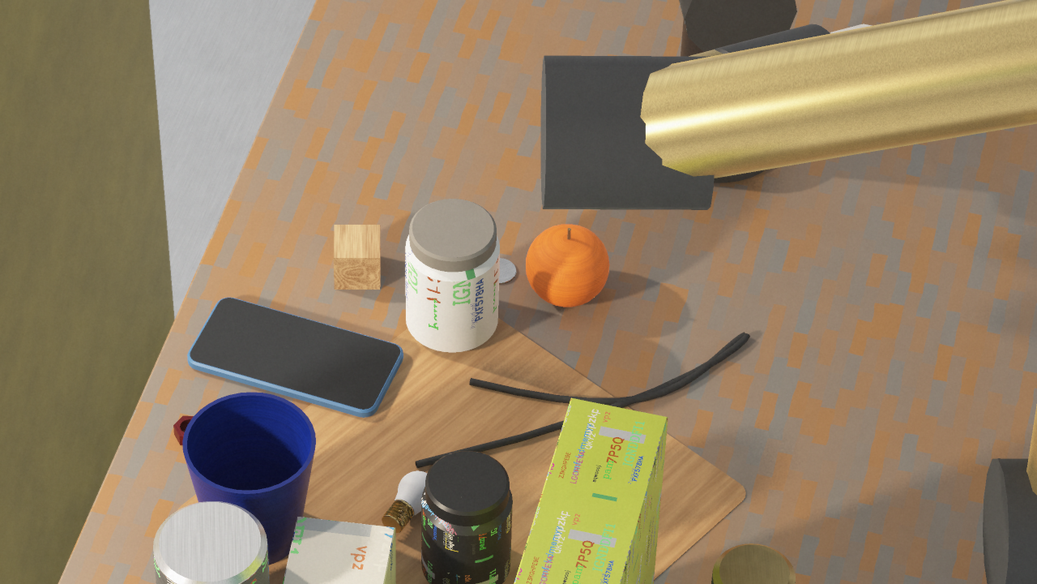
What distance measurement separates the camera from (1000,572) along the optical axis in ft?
6.641

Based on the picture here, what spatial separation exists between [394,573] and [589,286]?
0.295 metres

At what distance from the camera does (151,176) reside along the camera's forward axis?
10.321 feet

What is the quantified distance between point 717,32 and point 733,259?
6.91 inches

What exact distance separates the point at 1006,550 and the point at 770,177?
55.7 centimetres

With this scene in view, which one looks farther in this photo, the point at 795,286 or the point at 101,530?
the point at 795,286

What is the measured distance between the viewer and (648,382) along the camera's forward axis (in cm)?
234.5

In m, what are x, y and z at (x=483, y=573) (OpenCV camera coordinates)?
(-0.024, 0.190, 2.182)

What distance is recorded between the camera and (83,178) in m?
2.926

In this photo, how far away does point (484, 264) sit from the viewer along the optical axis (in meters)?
2.303

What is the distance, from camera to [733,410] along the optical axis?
232.8 centimetres

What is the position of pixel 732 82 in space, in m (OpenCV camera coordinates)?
(0.127, -0.124, 1.915)

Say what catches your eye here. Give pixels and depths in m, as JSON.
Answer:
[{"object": "bulb", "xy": [406, 501], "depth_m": 2.234}]

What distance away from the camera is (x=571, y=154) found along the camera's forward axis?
76.47 inches

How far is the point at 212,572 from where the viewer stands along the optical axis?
2.078 m

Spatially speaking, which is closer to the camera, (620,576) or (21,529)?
(620,576)

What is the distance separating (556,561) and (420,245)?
402 mm

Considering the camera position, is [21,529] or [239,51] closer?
[21,529]
